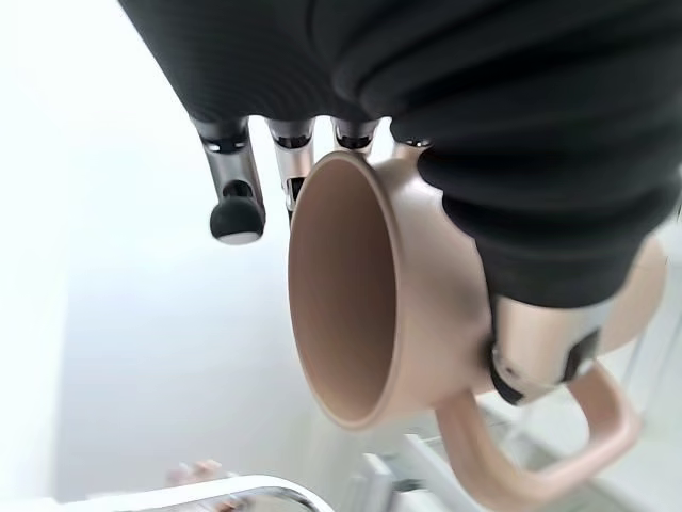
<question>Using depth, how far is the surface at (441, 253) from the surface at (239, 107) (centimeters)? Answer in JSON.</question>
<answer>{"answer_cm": 6.3}</answer>
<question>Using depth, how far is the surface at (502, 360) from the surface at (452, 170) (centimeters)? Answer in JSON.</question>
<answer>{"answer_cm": 5.3}</answer>
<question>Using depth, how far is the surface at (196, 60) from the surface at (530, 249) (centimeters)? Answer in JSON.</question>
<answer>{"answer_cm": 7.3}</answer>
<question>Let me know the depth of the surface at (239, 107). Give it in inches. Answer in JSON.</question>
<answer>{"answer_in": 3.2}</answer>
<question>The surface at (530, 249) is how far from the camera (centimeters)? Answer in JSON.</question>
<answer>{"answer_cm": 6.1}</answer>
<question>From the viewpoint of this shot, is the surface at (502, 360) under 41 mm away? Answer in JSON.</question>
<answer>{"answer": false}</answer>
